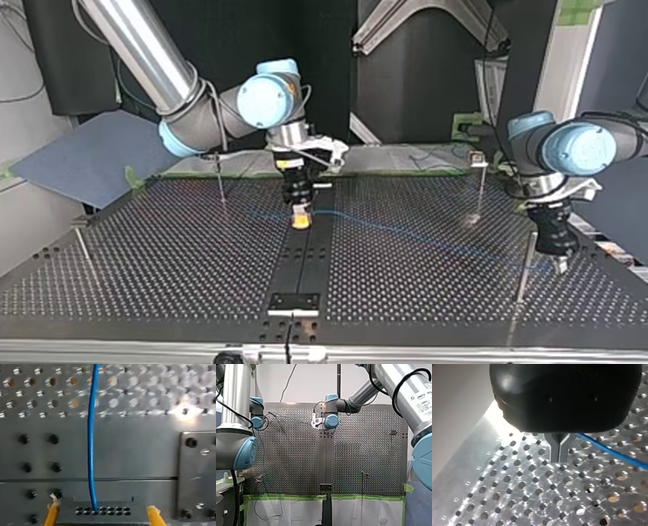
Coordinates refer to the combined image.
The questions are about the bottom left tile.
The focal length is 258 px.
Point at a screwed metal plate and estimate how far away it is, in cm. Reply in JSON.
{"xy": [203, 473], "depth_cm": 27.4}
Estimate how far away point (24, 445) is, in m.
0.266
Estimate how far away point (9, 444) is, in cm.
26.6
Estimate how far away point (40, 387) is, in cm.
25.0
